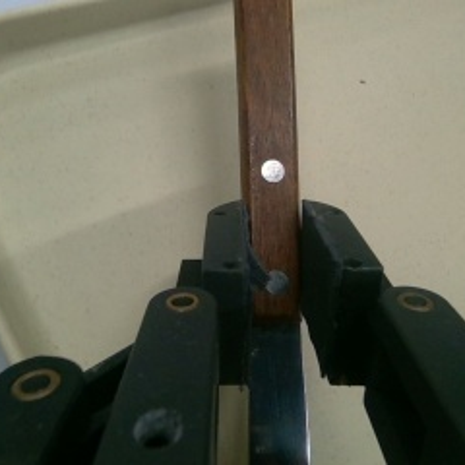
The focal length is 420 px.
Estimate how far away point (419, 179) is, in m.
0.16
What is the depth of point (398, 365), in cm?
6.5
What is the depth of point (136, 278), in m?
0.12
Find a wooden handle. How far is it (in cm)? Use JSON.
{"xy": [266, 84], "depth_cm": 9.6}
